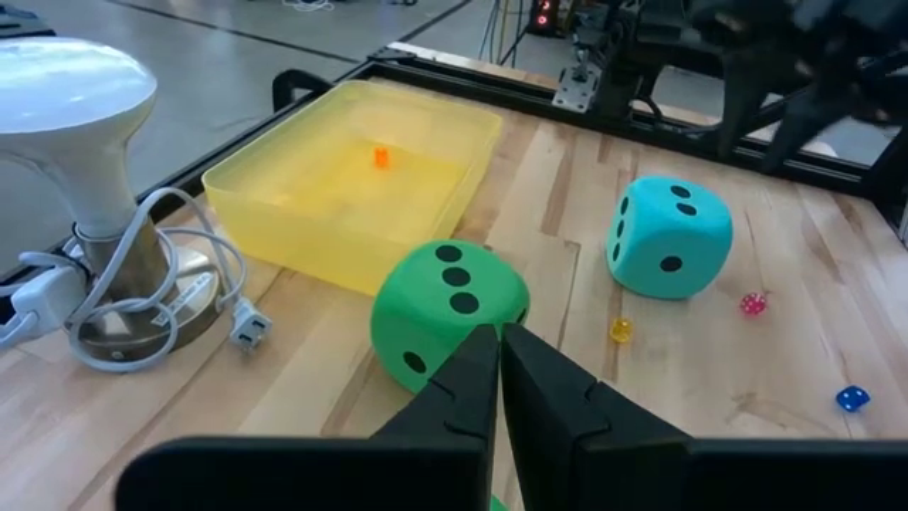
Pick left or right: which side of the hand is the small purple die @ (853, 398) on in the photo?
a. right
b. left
a. right
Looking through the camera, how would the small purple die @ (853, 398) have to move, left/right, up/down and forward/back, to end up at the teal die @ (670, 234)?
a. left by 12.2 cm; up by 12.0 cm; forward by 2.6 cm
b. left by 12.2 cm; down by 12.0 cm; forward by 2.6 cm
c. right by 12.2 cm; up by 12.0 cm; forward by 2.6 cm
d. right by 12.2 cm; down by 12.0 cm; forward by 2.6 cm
a. left by 12.2 cm; up by 12.0 cm; forward by 2.6 cm
